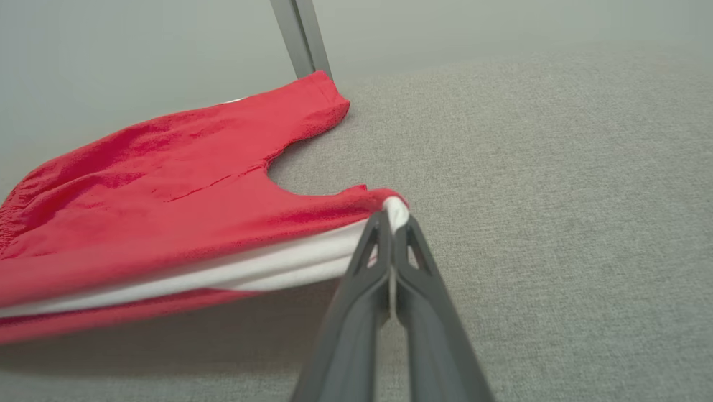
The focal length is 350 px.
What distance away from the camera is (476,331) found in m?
0.173

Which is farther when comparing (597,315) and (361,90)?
(361,90)

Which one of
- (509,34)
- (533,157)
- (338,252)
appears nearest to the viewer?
(338,252)

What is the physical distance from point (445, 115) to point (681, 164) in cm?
17.7

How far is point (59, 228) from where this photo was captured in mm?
281

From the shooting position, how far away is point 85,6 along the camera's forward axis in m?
0.701

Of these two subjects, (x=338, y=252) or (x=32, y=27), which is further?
(x=32, y=27)

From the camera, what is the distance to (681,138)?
0.786 feet

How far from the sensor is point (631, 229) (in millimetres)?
192

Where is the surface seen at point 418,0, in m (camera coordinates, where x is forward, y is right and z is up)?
(0.652, 0.116, 0.379)

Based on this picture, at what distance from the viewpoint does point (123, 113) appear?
2.760ft

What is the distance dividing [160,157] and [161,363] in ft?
0.686

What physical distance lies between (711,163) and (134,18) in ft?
2.965

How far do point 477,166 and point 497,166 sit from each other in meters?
0.015

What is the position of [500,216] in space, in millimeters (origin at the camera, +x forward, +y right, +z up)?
(218, 90, -10)

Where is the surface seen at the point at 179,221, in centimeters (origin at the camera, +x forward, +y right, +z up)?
(25.2, -12.2, -1.4)

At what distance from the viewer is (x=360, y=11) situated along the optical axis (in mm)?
676

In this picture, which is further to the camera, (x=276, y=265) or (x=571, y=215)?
(x=571, y=215)

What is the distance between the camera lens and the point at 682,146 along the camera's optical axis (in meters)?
0.233

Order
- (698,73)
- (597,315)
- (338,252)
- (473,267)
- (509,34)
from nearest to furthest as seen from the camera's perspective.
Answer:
(338,252) < (597,315) < (473,267) < (698,73) < (509,34)

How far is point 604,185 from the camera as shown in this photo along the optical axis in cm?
22.0

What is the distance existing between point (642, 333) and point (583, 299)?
2.8cm

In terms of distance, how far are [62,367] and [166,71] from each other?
2.332ft
